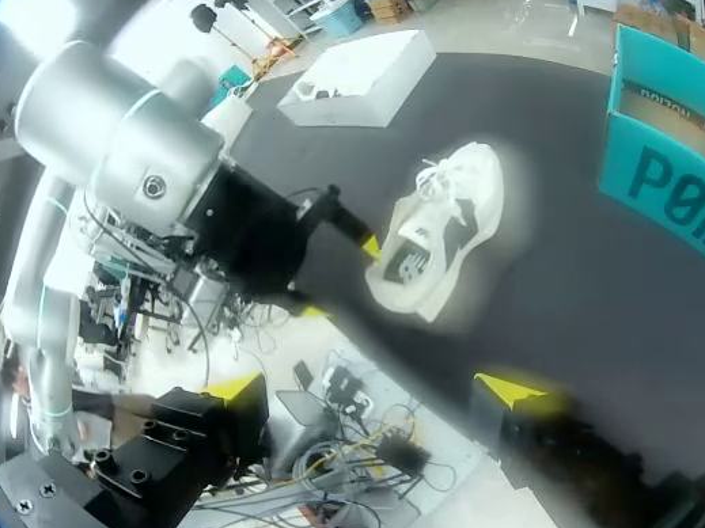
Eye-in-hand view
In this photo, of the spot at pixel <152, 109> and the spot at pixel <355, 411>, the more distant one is the spot at pixel <355, 411>.
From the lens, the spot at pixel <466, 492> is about 748 mm away.
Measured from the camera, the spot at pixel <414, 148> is 515 mm away.
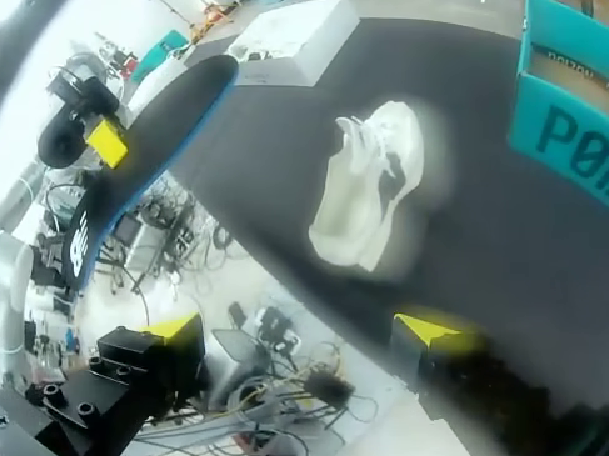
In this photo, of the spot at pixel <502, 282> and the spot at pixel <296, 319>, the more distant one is the spot at pixel <296, 319>.
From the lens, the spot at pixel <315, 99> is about 552 mm away.
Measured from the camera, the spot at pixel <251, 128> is 640 mm away.
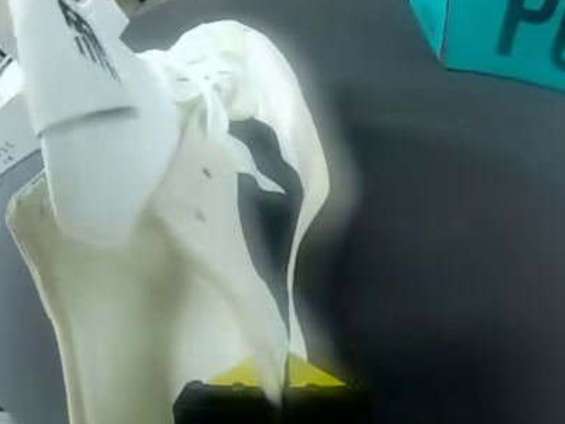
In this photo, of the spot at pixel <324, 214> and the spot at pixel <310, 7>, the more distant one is the spot at pixel <310, 7>.
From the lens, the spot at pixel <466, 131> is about 190 mm away.
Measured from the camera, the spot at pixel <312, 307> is 169 mm away.
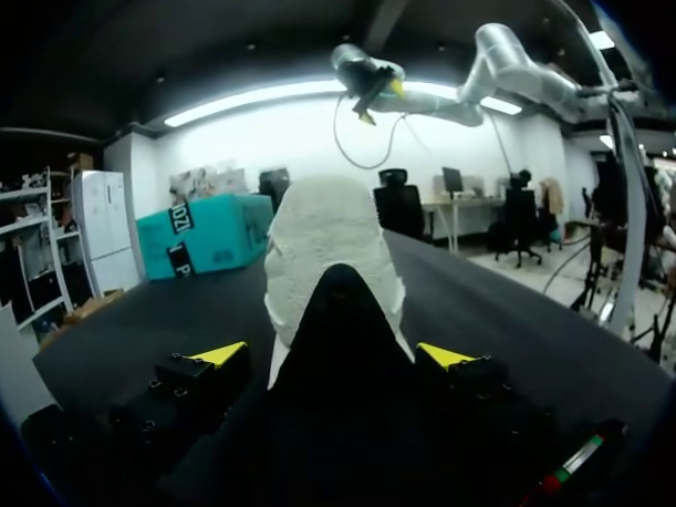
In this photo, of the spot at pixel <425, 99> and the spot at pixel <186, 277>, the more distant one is the spot at pixel <425, 99>.
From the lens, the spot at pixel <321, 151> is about 3034 mm away.
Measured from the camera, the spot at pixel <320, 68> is 2302 mm away.
